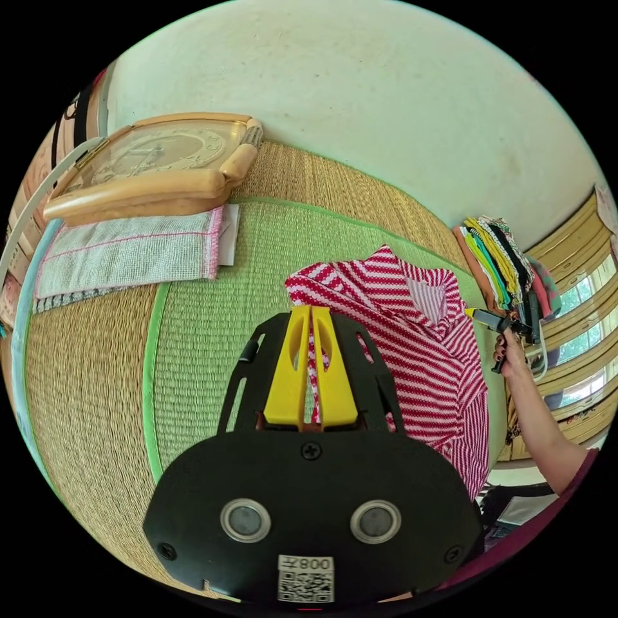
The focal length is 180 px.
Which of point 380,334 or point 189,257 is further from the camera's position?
point 380,334

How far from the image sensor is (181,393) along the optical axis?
0.424 ft

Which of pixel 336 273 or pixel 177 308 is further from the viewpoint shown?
pixel 336 273

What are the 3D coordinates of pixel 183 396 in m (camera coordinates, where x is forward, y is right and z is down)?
(0.129, -0.117, 0.074)

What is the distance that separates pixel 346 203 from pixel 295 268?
0.700ft

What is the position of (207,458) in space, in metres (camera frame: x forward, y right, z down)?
(0.041, -0.034, 0.046)

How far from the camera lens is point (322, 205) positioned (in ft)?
0.96

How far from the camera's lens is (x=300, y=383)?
0.245 ft

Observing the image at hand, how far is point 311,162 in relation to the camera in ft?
1.12

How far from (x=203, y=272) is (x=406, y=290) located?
0.28 meters

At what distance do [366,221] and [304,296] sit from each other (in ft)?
0.79

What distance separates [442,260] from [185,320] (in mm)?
601

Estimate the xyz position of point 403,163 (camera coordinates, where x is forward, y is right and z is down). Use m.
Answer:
(0.400, 0.280, -0.463)

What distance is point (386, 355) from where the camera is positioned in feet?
0.74

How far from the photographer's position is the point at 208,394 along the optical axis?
0.14 m

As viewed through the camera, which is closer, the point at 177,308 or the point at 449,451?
the point at 177,308

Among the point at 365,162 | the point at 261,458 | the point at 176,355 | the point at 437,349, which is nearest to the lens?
the point at 261,458

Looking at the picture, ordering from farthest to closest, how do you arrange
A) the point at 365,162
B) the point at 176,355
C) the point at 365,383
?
the point at 365,162
the point at 176,355
the point at 365,383

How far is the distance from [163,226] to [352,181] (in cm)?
41.8

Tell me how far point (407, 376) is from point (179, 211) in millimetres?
369

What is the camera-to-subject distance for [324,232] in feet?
0.87

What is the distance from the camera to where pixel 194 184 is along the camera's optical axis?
130 millimetres

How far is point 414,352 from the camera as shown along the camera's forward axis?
244 mm
